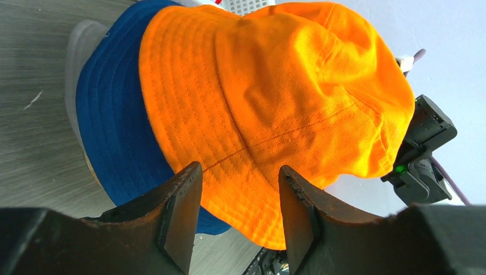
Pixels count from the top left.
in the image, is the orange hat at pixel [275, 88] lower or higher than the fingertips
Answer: higher
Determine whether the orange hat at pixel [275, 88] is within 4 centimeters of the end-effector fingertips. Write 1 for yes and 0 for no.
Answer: 0
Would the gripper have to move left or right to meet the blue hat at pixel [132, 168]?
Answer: left
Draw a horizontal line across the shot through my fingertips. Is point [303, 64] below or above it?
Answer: above
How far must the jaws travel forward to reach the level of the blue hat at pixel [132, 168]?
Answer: 11 millimeters
